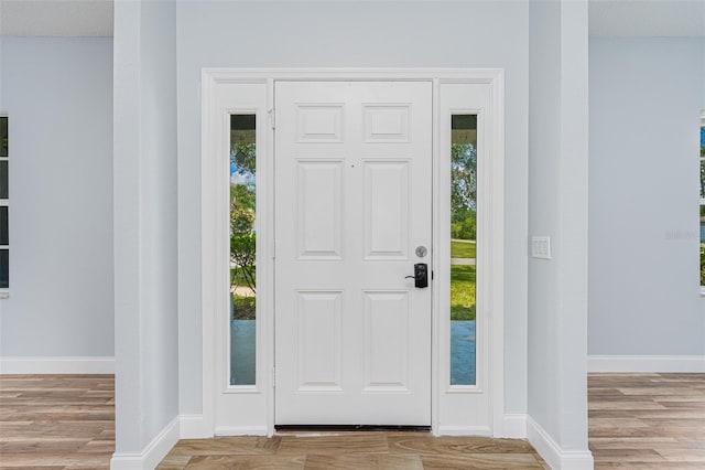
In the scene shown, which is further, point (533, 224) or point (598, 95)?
point (598, 95)

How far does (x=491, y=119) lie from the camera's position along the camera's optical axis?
2.93m

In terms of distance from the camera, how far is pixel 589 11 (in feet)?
11.8

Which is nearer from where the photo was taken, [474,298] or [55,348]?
[474,298]

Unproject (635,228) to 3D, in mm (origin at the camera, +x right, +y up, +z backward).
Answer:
(2210, 47, -4090)

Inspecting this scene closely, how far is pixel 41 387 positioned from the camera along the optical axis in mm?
3768

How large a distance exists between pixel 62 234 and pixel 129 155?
84.3 inches

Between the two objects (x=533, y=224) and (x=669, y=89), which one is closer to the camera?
(x=533, y=224)

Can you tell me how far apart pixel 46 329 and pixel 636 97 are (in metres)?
4.96

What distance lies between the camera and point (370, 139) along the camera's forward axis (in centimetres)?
297

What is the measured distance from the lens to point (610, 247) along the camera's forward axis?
4.09 meters

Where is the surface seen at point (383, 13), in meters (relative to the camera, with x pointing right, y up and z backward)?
(0.18, 1.24, -2.95)

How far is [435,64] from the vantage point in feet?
9.66

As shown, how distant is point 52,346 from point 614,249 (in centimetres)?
447

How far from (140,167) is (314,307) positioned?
1.19 meters

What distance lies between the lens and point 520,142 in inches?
115

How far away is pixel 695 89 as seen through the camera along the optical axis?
4090 mm

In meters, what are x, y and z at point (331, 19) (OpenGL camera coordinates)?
(-0.12, 1.22, -2.95)

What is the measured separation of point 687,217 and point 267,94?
11.1 ft

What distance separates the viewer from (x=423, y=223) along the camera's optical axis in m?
2.96

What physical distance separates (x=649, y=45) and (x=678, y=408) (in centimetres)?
269
